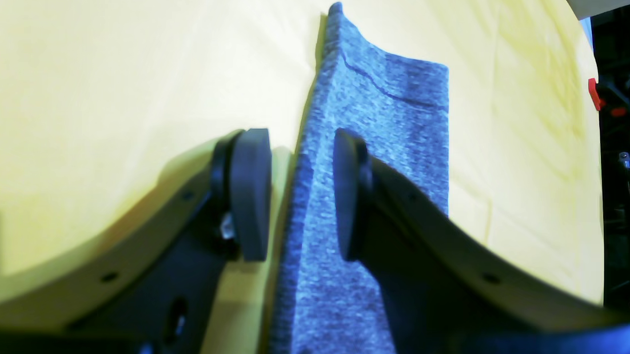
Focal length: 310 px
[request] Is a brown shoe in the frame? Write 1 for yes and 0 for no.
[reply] 0
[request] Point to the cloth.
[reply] column 389, row 128
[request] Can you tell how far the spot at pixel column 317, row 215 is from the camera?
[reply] 13.4 centimeters.
